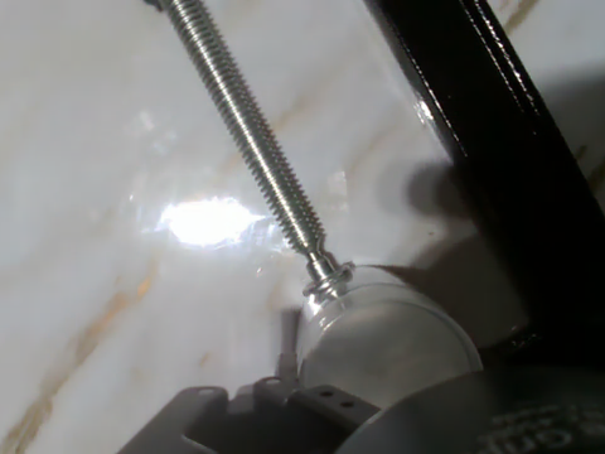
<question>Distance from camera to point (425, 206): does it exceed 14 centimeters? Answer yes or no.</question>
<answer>yes</answer>
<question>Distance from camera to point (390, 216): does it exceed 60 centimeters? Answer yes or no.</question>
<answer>no</answer>
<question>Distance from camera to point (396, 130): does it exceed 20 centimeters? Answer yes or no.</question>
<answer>yes</answer>
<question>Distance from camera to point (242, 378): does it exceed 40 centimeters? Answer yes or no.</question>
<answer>no</answer>
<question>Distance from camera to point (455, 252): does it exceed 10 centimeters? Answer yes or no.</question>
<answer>yes</answer>
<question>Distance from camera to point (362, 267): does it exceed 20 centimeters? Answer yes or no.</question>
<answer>yes</answer>
